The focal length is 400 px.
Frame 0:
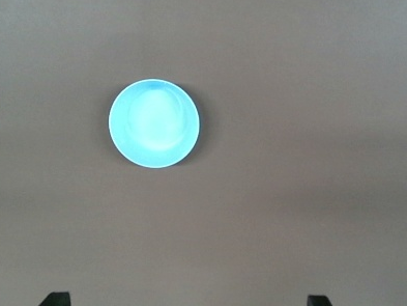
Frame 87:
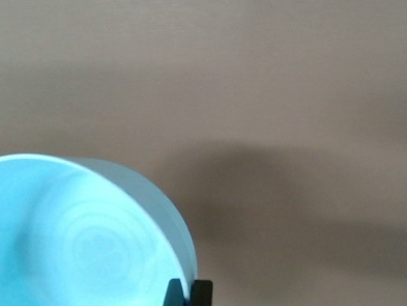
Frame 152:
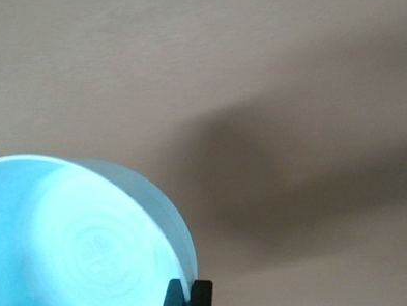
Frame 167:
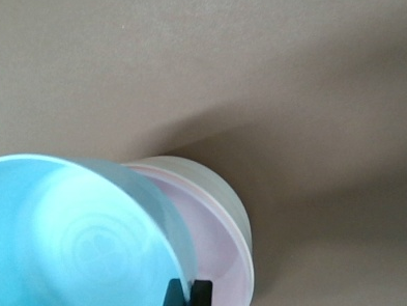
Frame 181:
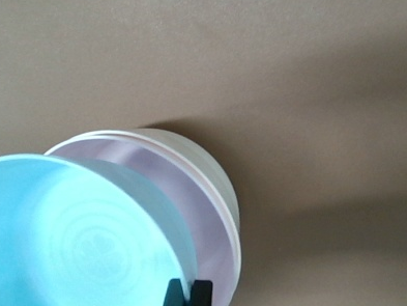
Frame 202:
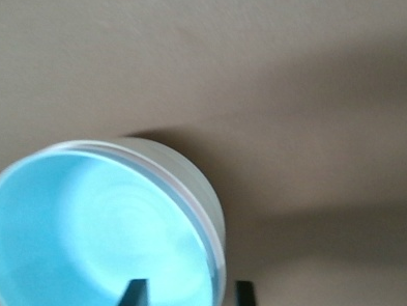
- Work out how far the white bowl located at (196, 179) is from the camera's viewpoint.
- It's roughly 19.8 centimetres from the lens.
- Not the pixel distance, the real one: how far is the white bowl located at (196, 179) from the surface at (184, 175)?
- roughly 1.0 centimetres
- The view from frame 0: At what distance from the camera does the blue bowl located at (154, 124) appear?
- Looks like 58.1 centimetres.
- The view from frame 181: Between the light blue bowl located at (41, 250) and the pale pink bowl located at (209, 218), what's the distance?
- About 8.6 centimetres, straight-line.
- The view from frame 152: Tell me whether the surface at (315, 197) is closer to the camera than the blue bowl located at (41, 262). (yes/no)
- no
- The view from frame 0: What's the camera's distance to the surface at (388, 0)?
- Roughly 53.8 centimetres.
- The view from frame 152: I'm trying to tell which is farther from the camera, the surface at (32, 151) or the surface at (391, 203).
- The surface at (32, 151) is deeper.
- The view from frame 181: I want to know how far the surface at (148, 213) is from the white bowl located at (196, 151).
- Around 7.4 centimetres, point to point.
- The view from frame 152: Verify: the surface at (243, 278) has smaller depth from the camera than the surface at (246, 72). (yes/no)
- no
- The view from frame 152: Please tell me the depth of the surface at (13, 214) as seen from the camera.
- The surface at (13, 214) sits about 18.9 centimetres away.
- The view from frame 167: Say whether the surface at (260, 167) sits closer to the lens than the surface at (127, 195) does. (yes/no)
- no
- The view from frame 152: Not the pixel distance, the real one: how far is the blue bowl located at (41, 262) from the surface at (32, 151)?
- 14.8 centimetres or so.
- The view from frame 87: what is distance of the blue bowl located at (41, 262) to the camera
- It's roughly 19.7 centimetres from the lens.
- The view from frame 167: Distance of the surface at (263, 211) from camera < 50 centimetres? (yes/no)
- yes
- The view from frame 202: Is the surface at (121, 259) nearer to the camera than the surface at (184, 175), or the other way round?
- The surface at (184, 175) is closest.
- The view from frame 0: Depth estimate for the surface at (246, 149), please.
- Roughly 59.3 centimetres.
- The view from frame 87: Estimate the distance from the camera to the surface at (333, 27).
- I'd say 21.7 centimetres.
